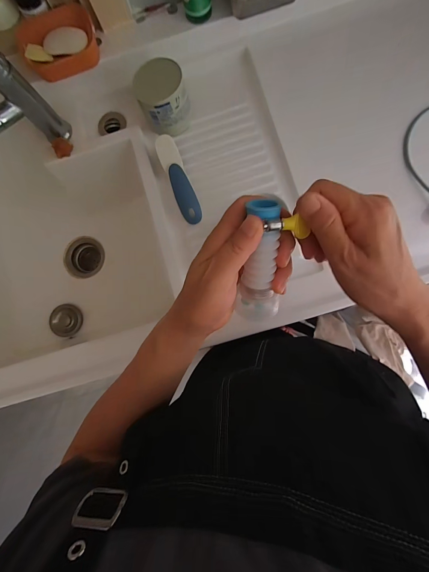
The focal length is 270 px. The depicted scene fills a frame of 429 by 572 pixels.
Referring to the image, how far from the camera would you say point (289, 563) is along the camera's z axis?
14.5 centimetres

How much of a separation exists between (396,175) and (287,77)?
1.076 feet

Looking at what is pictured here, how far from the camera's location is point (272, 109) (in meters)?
0.65

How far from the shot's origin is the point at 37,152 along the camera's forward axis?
0.68 meters

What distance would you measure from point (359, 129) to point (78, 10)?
1.887ft

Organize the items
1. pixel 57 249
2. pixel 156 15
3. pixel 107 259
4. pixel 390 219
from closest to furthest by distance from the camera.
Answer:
pixel 390 219 < pixel 156 15 < pixel 57 249 < pixel 107 259

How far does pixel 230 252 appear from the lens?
20.8cm

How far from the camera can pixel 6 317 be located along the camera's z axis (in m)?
0.65

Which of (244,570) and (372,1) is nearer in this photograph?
(244,570)

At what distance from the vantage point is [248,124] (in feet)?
1.71

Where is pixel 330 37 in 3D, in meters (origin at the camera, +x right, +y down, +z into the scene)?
(0.239, -0.513, 0.562)

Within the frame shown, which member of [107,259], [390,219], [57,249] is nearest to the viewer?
[390,219]

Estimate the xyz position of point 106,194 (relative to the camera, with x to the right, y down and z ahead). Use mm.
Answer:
(-324, -273, 818)

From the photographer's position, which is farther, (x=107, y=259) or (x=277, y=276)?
(x=107, y=259)

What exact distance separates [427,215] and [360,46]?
1.208 ft

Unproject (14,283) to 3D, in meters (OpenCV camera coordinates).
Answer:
(-0.493, -0.007, 0.674)

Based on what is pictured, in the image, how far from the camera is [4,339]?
0.64m

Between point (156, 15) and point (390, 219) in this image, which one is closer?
point (390, 219)

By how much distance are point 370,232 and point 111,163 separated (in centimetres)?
79.9

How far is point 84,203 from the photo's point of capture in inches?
31.08

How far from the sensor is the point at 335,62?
57.6 centimetres

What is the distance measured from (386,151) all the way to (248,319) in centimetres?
53.7

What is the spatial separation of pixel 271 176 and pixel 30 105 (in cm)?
42.8
